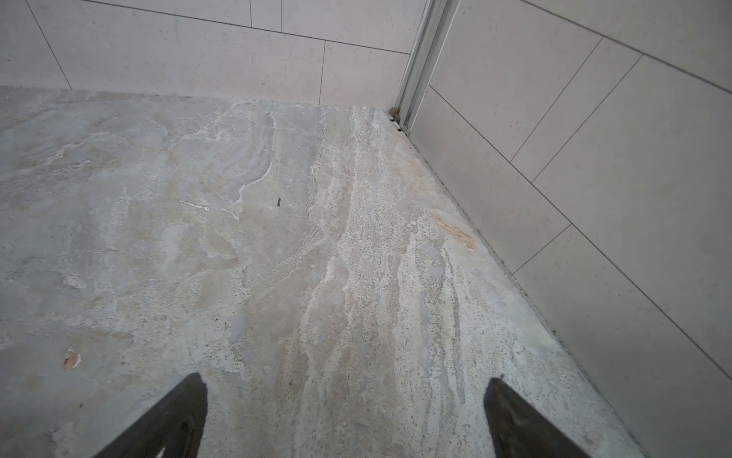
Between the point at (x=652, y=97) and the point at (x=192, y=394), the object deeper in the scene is the point at (x=652, y=97).
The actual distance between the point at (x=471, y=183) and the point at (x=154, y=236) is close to 356 mm.
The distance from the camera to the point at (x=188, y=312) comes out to 173 mm.
